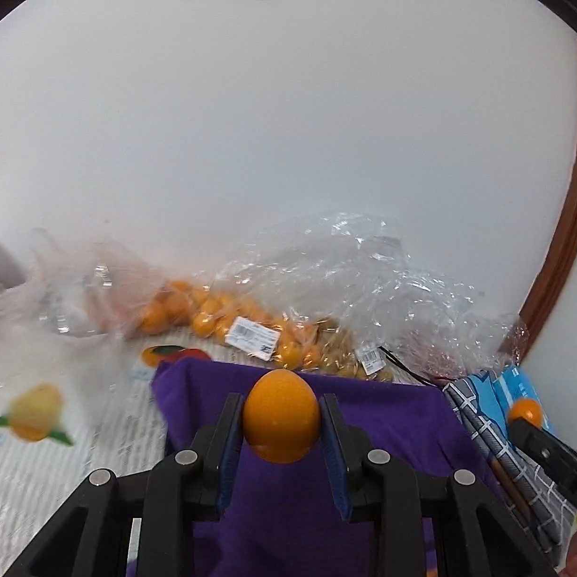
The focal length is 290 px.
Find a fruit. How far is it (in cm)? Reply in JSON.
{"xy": [281, 414], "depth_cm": 10.2}
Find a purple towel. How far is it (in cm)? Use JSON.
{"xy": [281, 545], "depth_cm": 17.0}
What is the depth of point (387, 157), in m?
0.349
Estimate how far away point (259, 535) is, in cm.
17.2
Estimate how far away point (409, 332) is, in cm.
43.6
